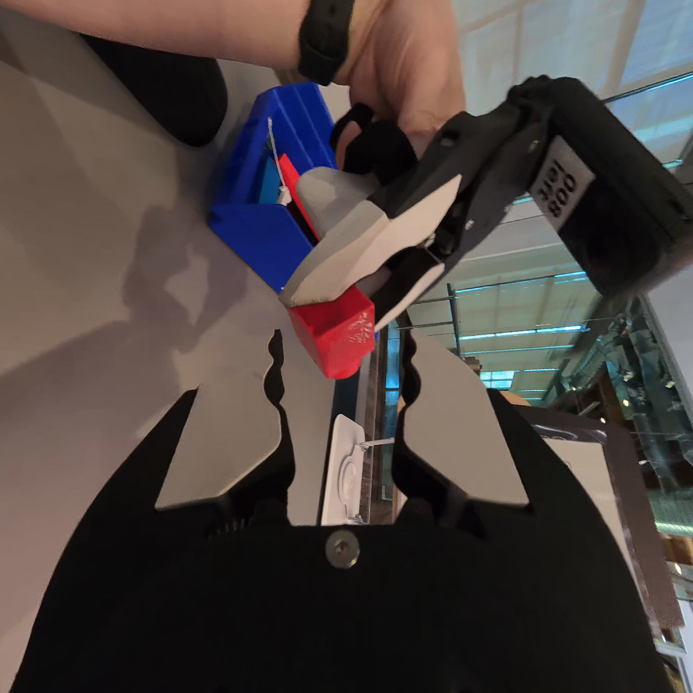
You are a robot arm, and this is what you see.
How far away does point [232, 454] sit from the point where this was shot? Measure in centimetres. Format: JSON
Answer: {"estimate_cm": 7.1}
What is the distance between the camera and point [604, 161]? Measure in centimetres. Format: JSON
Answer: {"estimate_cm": 12.5}
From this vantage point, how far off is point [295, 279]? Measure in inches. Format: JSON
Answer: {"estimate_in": 4.9}
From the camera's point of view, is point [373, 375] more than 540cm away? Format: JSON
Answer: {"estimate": false}
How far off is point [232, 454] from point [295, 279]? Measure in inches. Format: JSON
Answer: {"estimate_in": 3.0}
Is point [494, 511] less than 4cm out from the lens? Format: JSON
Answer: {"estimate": false}
